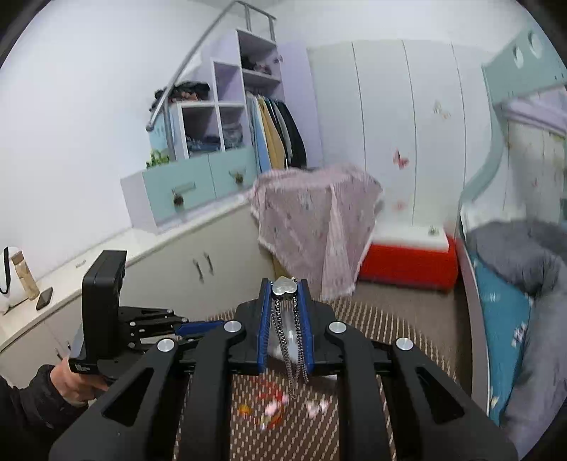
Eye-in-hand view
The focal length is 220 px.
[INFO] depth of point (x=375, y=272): 1.4 m
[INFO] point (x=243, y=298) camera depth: 1.2 m
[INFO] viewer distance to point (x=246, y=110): 1.2 m
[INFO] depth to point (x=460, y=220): 1.2 m
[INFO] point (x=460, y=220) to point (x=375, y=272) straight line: 0.8 m
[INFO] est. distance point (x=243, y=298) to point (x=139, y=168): 1.0 m
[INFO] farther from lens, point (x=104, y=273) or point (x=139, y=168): point (x=139, y=168)
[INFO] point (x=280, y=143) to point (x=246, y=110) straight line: 0.3 m
